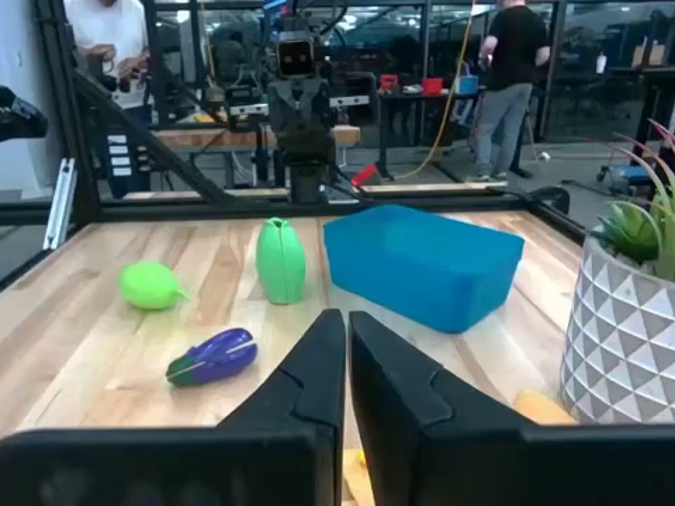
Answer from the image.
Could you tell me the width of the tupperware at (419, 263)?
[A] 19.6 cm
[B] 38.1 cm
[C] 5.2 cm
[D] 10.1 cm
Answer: A
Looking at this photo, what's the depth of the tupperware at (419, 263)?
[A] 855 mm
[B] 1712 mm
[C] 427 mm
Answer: C
